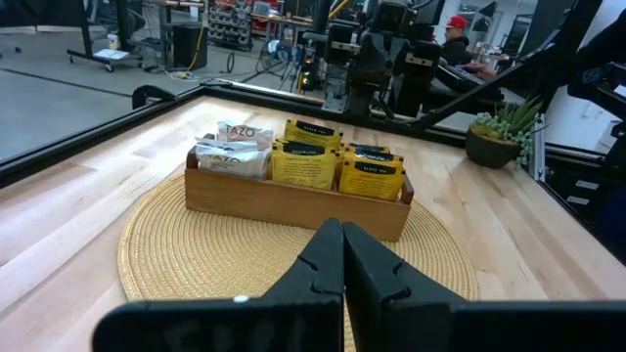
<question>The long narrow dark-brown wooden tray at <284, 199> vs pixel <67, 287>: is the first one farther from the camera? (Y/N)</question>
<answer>Y</answer>
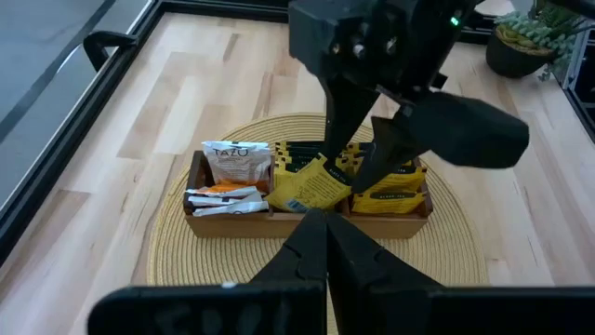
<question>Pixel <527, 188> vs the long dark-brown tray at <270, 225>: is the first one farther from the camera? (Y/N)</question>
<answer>Y</answer>
